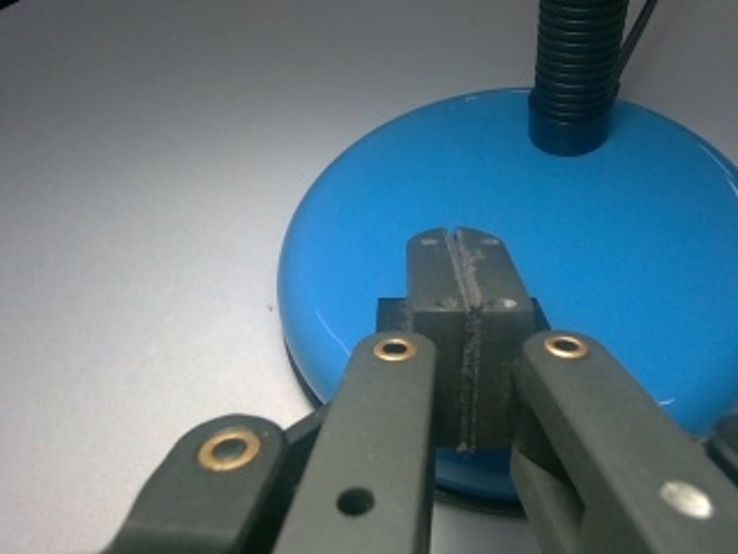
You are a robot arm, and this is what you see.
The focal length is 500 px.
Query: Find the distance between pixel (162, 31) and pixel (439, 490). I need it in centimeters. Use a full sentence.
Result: The 3D distance between pixel (162, 31) and pixel (439, 490) comes to 31.5 cm.
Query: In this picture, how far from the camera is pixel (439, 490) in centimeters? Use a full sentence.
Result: The camera sees pixel (439, 490) at a depth of 11.8 cm.
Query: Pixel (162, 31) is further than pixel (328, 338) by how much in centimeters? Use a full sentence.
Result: The depth gap between pixel (328, 338) and the farther pixel (162, 31) is 19.3 cm.
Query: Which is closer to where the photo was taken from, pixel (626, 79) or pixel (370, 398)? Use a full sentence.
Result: Between pixel (626, 79) and pixel (370, 398), the one that comes first in depth is pixel (370, 398).
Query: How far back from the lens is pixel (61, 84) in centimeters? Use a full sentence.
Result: Relative to the camera, pixel (61, 84) sits at a depth of 29.3 cm.
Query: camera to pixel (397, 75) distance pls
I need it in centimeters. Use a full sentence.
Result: From the lens, pixel (397, 75) is about 23.4 cm away.
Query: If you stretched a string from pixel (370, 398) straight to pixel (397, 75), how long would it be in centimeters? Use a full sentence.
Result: Measured in 3D, the distance from pixel (370, 398) to pixel (397, 75) is 20.5 cm.
